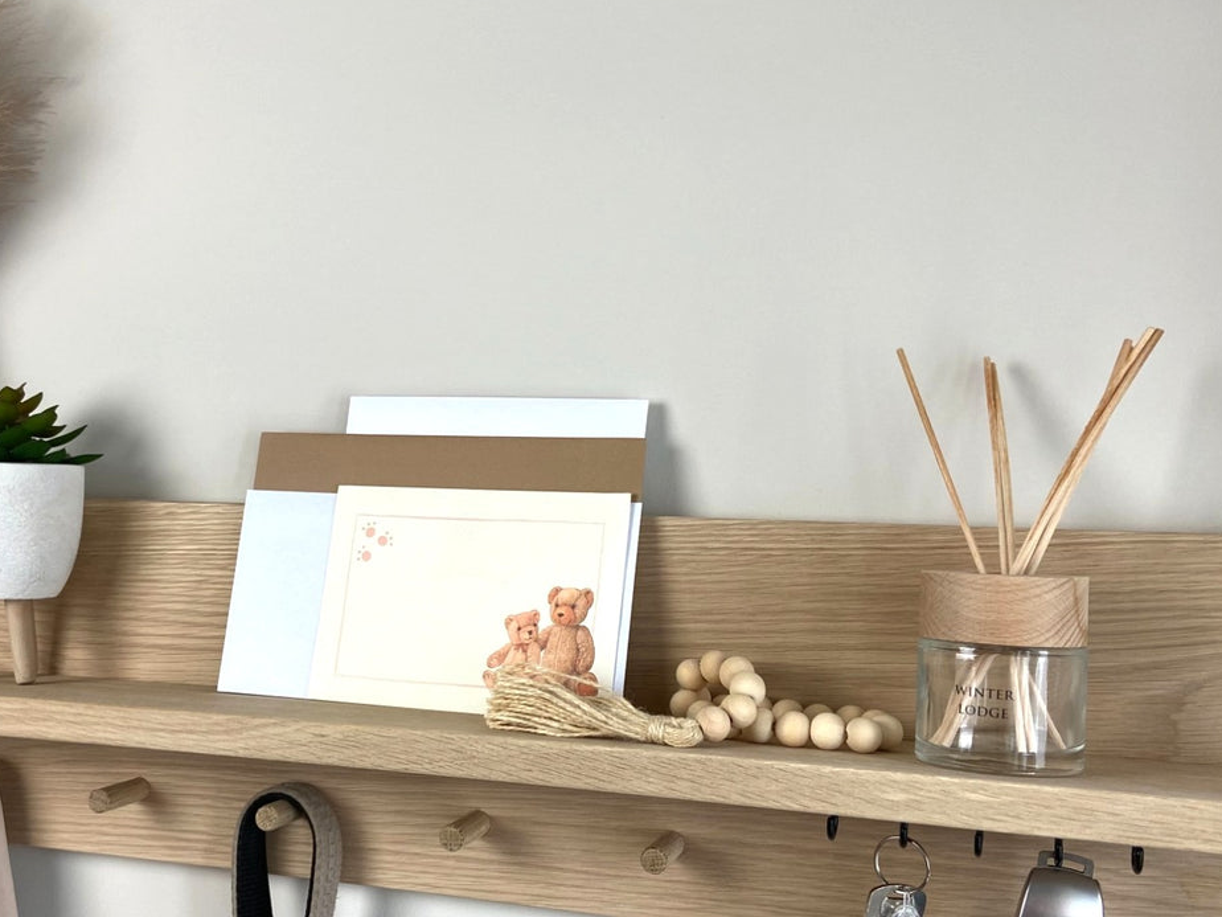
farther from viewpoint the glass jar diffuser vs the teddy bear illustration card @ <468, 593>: The teddy bear illustration card.
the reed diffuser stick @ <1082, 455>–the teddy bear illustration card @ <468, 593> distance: 28.5 centimeters.
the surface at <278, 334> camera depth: 89.6 centimeters.
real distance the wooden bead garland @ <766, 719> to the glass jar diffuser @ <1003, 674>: 10.7 centimeters.
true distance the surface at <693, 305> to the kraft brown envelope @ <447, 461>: 14.4 centimeters.
